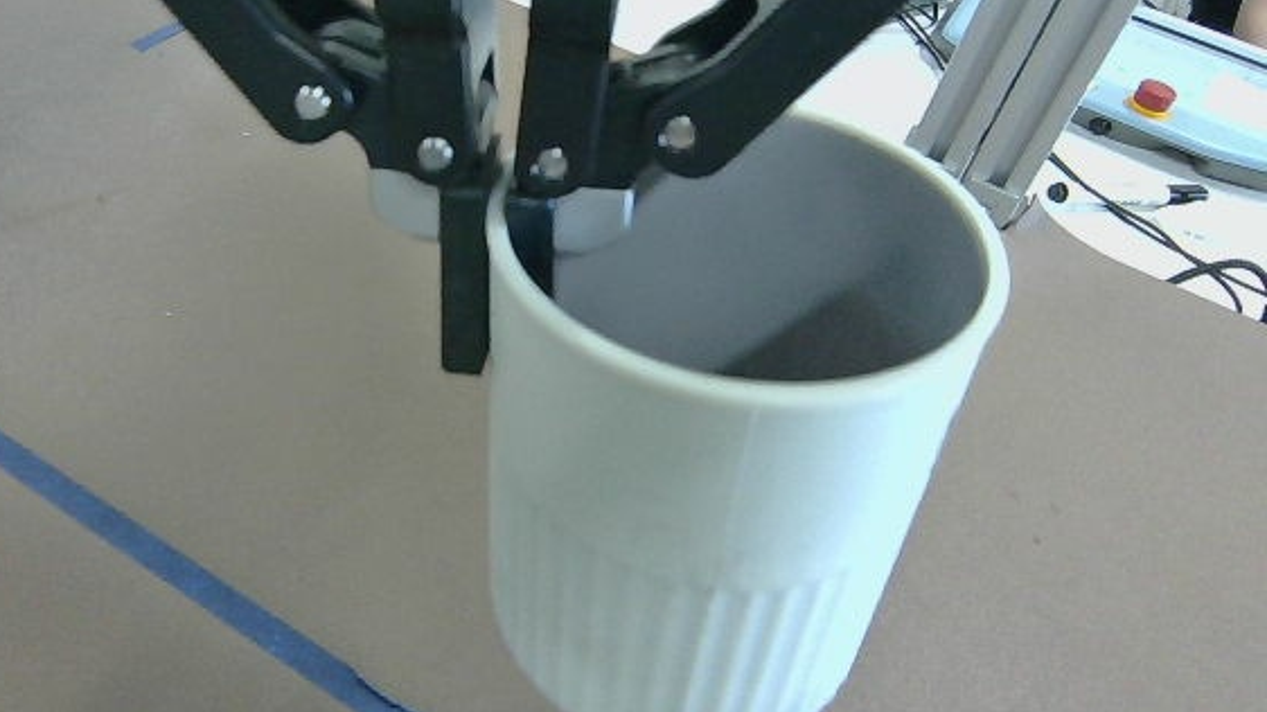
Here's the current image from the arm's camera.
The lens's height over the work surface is 30.7 cm.
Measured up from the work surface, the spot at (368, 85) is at 23.3 cm.
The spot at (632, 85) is 23.9 cm above the work surface.
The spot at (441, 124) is 23.0 cm above the work surface.
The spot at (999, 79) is 8.4 cm above the work surface.
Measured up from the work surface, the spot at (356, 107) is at 22.9 cm.
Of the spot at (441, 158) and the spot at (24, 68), the spot at (441, 158) is higher.
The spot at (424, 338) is 0.0 cm above the work surface.
